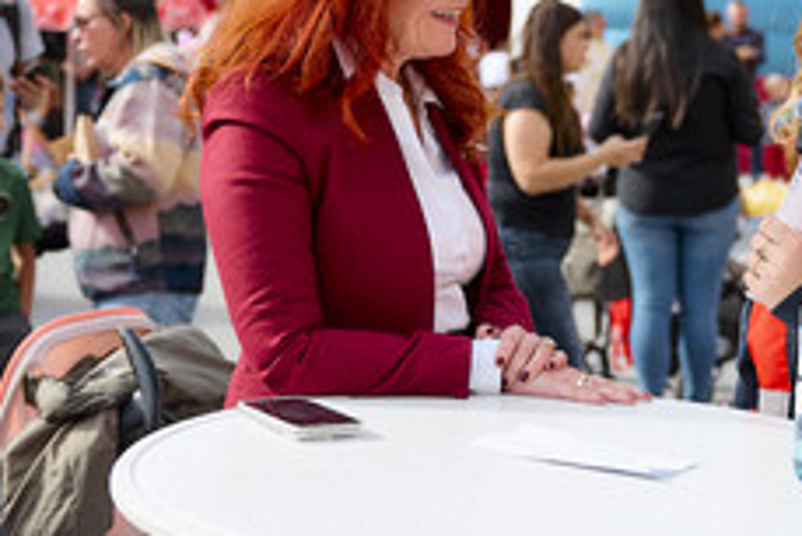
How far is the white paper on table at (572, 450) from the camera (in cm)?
192.7
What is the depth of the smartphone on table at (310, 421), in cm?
199.8
